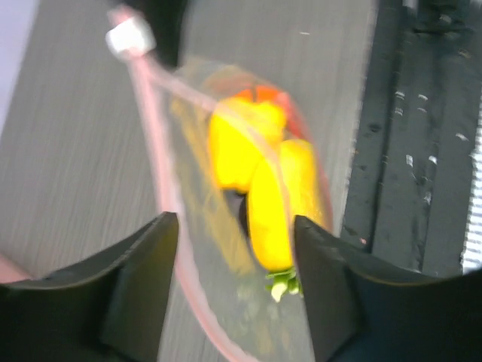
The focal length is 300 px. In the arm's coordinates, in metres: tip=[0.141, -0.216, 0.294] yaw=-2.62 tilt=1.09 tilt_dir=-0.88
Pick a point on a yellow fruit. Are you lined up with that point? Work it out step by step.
Yellow fruit: pixel (235, 156)
Going straight down, the gripper lands at: (276, 227)
Gap right in the image ≈ -0.038 m
Gap up in the image ≈ 0.067 m
Image right, in the arm's axes = (cos(yaw), sin(yaw)) = (cos(-2.62), sin(-2.62)) = (-0.867, -0.498)
Image up, in the arm's axes = (-sin(yaw), cos(yaw)) = (0.498, -0.867)
Move = gap right × image right + gap up × image up = -0.038 × (-0.867, -0.498) + 0.067 × (0.498, -0.867) = (0.066, -0.039) m
Goal = tip + move = (0.141, -0.216) + (0.066, -0.039) = (0.207, -0.255) m
Length of the move = √(0.066² + (-0.039)²) = 0.077 m
Lined up (within 0.02 m)? 0.077 ≥ 0.02, so no
